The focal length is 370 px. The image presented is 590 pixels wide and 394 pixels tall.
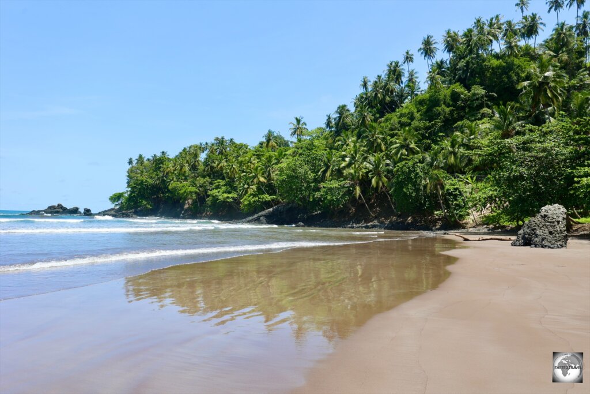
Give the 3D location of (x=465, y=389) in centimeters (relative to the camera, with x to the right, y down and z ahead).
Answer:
(130, 146, 283)

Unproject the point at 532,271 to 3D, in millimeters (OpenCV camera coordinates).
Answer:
(5334, 1668, 8328)

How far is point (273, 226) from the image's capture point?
45.8m

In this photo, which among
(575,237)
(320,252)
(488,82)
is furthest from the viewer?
(488,82)

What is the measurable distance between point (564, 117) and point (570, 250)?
56.9 ft

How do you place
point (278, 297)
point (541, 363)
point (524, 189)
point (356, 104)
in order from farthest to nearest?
point (356, 104), point (524, 189), point (278, 297), point (541, 363)

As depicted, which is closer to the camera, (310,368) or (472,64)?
(310,368)

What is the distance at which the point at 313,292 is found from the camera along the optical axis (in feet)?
22.2

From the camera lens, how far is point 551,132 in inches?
958

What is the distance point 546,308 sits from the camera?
512 cm

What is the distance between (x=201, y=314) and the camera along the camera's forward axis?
534 centimetres

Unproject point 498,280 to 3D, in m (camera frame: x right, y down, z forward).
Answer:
(4.04, 1.66, 7.36)

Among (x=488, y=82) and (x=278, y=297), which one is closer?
(x=278, y=297)

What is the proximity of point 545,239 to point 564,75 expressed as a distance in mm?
32716

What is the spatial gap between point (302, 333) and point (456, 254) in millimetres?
10150

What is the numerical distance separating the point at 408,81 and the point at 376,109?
1112cm

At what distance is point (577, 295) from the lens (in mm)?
5887

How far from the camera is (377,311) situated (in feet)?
17.4

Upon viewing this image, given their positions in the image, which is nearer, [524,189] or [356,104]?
[524,189]

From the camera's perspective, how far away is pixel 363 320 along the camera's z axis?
4848 millimetres

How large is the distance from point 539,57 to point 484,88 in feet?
24.4

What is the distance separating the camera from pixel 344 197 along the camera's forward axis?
4869 cm

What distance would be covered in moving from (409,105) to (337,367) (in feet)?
189
